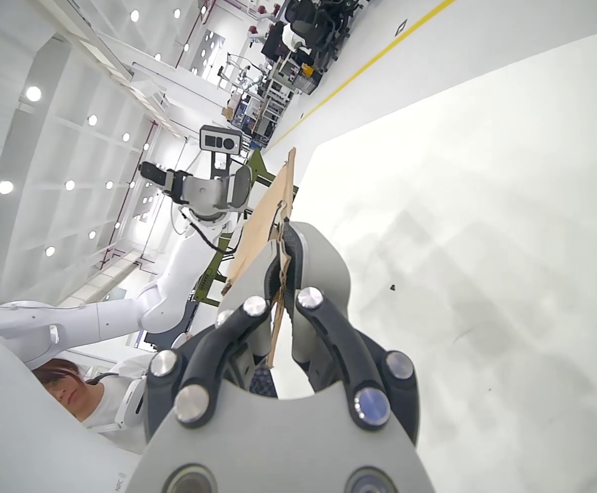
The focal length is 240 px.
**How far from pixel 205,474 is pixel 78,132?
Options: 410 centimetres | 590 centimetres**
590 centimetres

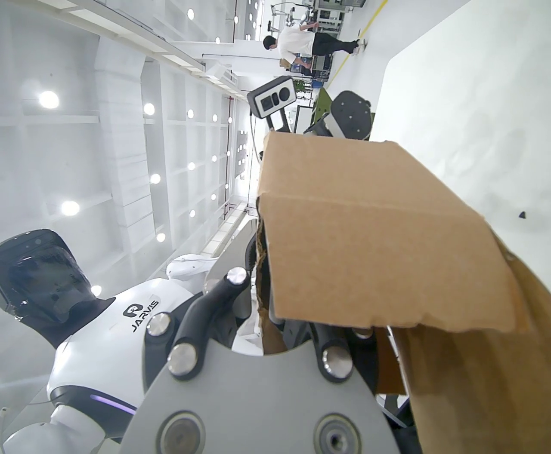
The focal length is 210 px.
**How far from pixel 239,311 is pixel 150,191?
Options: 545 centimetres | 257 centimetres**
545 centimetres

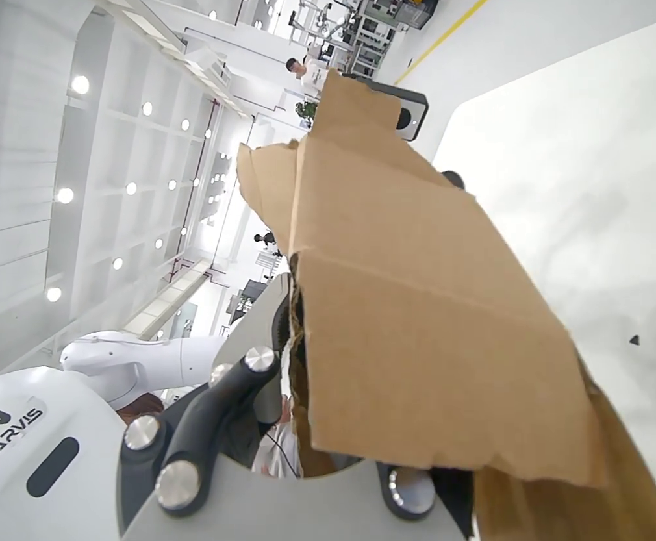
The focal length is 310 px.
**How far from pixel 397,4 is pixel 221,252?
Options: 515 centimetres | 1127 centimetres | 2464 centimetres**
515 centimetres

